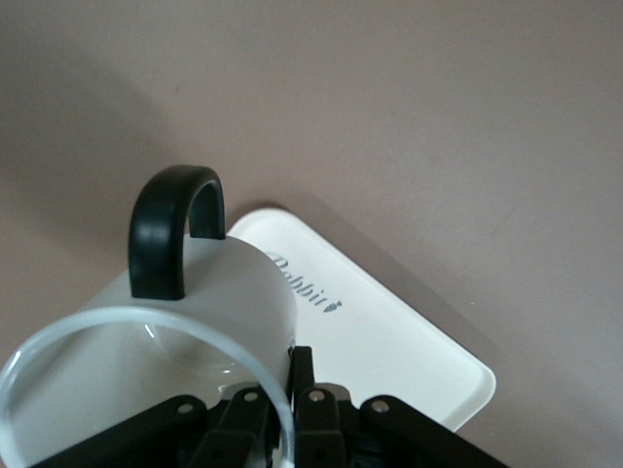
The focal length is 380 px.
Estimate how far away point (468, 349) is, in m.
0.362
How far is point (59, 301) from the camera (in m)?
0.295
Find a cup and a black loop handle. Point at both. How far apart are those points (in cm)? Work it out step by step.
Cup: pixel (198, 321), depth ~ 10.6 cm
Black loop handle: pixel (180, 192), depth ~ 11.4 cm
Offset across the image ~ 3.8 cm
Depth offset = 11.4 - 10.6 = 0.8 cm
Straight-line distance = sqrt(offset across the image**2 + depth offset**2) = sqrt(3.8**2 + 0.8**2) = 3.9 cm
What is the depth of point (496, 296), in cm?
34.5
